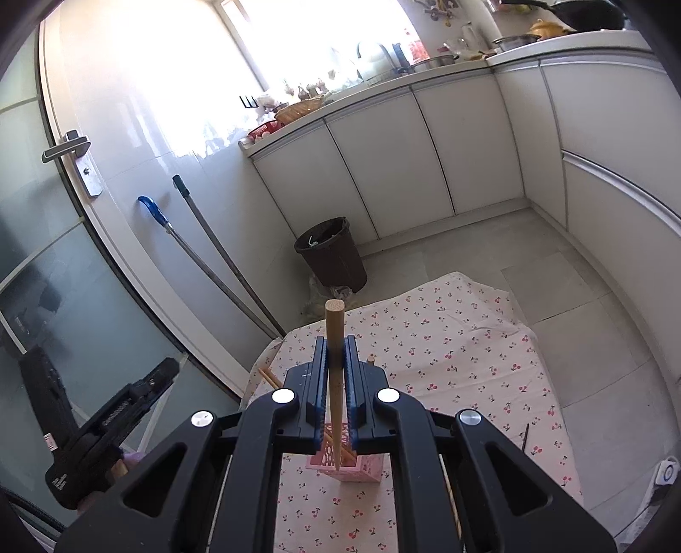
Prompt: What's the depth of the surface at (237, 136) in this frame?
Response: 42 inches

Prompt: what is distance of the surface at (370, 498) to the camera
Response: 11 inches

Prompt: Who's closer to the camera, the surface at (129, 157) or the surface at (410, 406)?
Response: the surface at (410, 406)

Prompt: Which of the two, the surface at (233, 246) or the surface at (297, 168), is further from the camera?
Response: the surface at (297, 168)

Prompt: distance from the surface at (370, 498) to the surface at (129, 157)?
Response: 37 inches

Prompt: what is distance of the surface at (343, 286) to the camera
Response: 44 inches

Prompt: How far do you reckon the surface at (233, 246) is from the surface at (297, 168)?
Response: 20 inches

